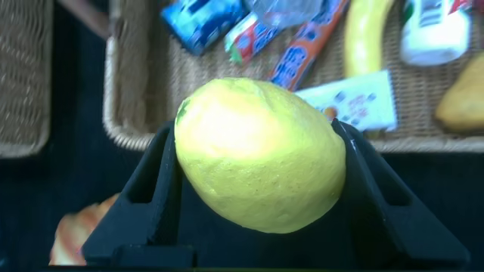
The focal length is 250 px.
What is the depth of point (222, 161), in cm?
8.5
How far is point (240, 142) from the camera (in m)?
0.08
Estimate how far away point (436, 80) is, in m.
0.26
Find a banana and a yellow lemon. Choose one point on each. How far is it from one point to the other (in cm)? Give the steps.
Banana: at (367, 34), depth ≈ 21.8 cm
Yellow lemon: at (261, 155), depth ≈ 8.3 cm
Gap in the image plane ≈ 14.5 cm
Depth gap = 21.8 - 8.3 = 13.5 cm
Straight-line distance = √(gap in the image plane² + depth gap²) = √(14.5² + 13.5²) = 19.8 cm
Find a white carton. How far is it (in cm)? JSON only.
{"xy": [355, 102], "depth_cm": 18.9}
